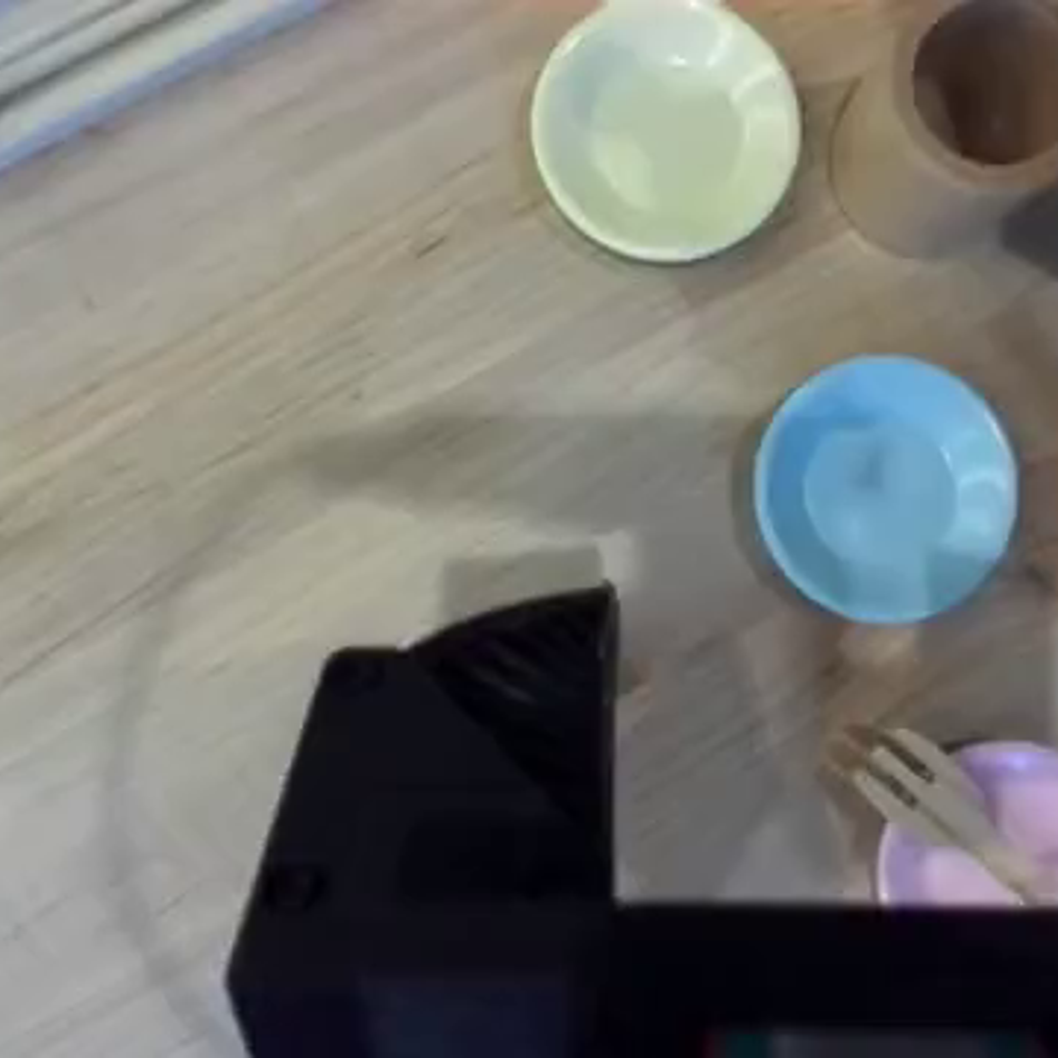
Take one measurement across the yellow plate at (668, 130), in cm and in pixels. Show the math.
True size ≈ 8.2 cm
Edge pixels: (527, 132), (800, 132)
Size in pixels = 800 - 527 = 273 px
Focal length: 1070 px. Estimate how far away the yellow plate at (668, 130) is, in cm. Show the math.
Distance = focal length · true size / size in pixels = 1070 · 8.2 / 273 = 32.1 cm
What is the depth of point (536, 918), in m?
0.101
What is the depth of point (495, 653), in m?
0.153
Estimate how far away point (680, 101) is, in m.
0.327
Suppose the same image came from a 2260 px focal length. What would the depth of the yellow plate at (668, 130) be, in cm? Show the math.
Distance = focal length · true size / size in pixels = 2260 · 8.2 / 273 = 67.9 cm
